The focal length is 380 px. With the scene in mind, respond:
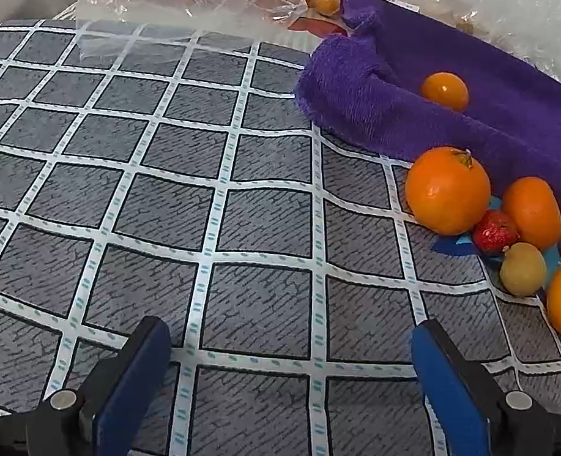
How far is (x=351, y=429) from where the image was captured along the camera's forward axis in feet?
0.346

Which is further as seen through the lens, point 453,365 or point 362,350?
point 362,350

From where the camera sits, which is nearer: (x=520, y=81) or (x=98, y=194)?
(x=98, y=194)

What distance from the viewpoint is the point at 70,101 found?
182 mm

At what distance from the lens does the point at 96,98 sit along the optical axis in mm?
187

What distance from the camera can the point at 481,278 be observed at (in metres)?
0.154

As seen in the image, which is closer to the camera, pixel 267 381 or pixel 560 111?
pixel 267 381

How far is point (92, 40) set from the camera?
212 mm

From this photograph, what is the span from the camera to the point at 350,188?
18.0cm

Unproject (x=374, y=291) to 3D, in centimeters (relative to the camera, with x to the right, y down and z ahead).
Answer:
(3.6, 2.5, 14.2)

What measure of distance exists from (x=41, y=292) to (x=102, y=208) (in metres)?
0.044

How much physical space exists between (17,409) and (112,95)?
6.68 inches

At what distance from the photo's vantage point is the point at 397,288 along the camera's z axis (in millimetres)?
145

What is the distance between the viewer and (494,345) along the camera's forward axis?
13.2 cm

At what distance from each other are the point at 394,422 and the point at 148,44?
0.252 meters

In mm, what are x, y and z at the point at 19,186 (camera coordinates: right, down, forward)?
(-119, -18, 141)

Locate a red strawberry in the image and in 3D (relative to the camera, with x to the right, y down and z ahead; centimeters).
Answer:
(494, 232), at (10.2, 0.2, 16.0)

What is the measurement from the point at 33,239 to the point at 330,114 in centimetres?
15.5
